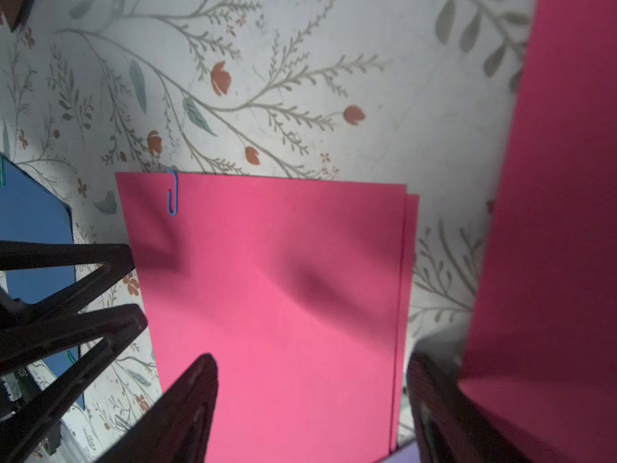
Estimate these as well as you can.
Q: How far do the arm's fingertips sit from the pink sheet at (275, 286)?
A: 1.4 in
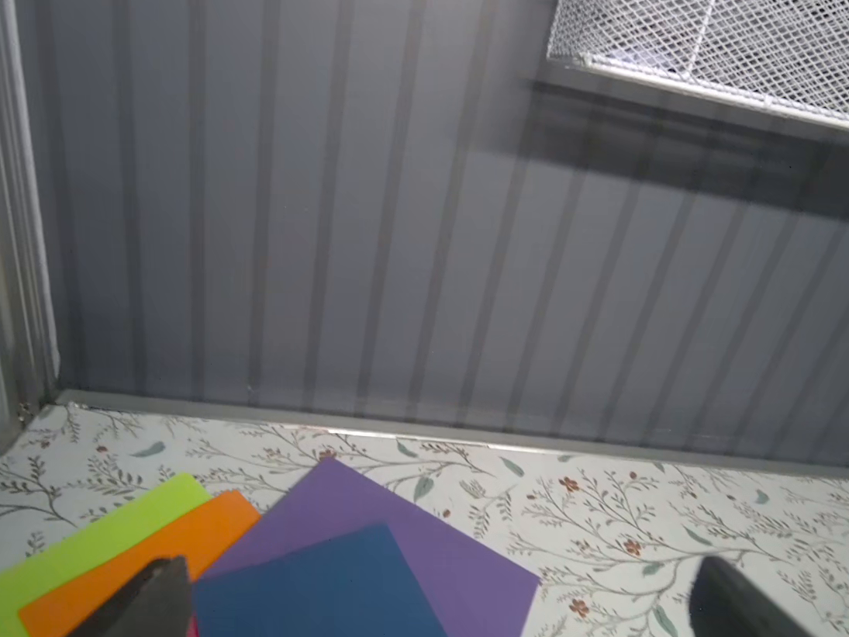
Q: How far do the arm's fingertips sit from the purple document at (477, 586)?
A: 13.9 in
